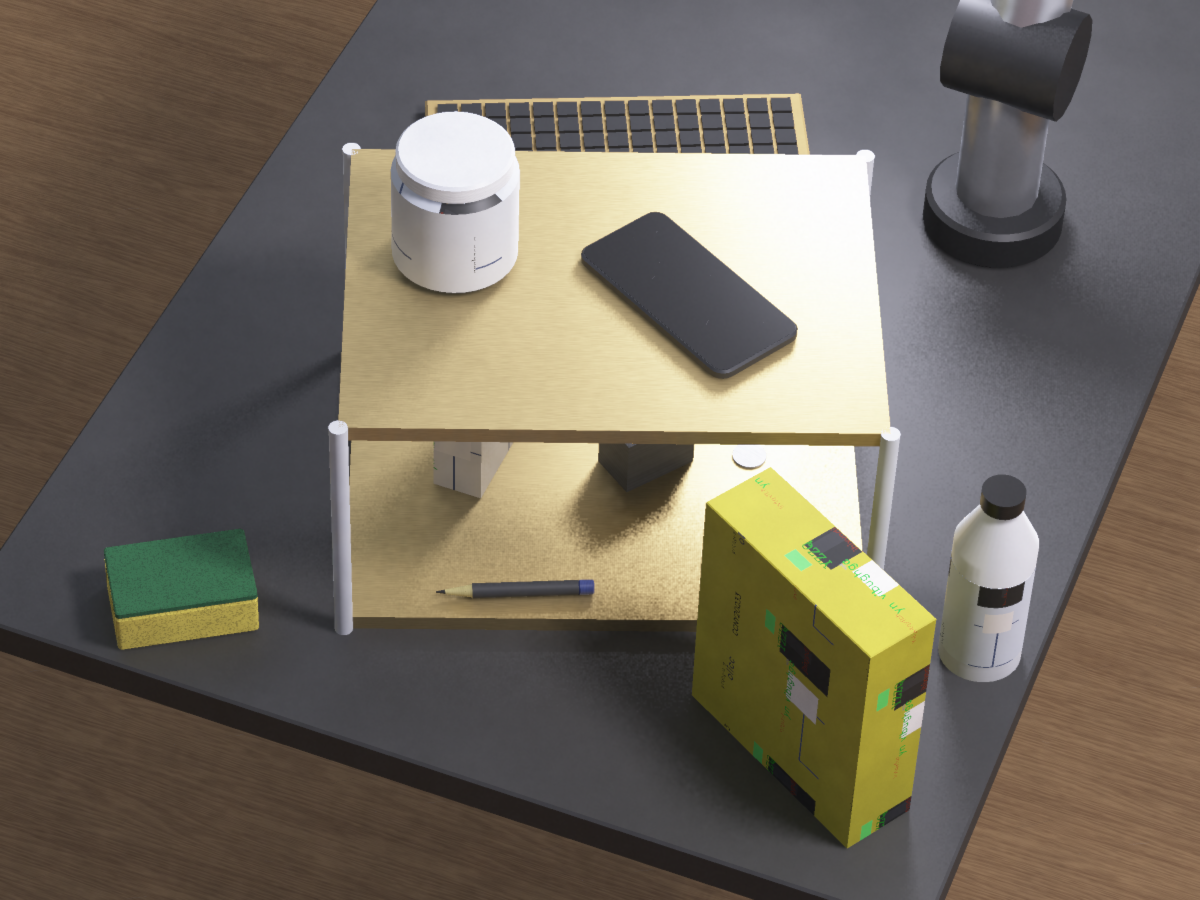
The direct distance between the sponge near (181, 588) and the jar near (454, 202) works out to 0.34 m.
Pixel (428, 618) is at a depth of 2.67 m.
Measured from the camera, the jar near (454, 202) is 2.56 m away.
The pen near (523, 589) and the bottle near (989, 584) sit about 0.33 m from each other.
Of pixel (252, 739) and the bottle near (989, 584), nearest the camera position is the bottle near (989, 584).
